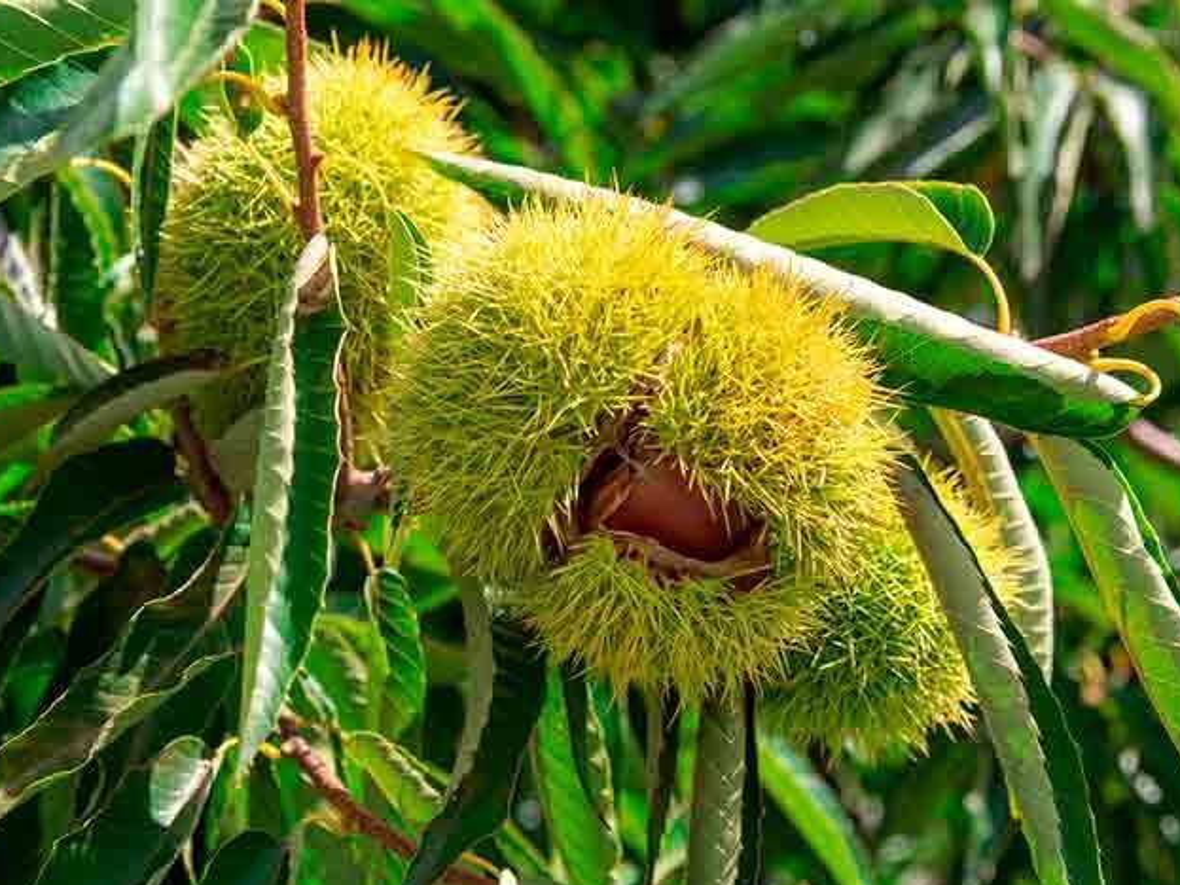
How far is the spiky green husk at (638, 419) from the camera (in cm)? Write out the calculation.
Endpoints: (414, 324), (856, 570)
True size ~ 7.8 cm
Apparent size = sqrt((856 - 414)**2 + (570 - 324)**2) = 506 px
Focal length ~ 3270 px
Distance = focal length * true size / apparent size = 3270 * 7.8 / 506 = 50.4 cm
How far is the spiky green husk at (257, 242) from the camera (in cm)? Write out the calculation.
Endpoints: (361, 43), (361, 443)
True size ~ 6.9 cm
Apparent size = 443 - 43 = 400 px
Distance = focal length * true size / apparent size = 3270 * 6.9 / 400 = 56.4 cm
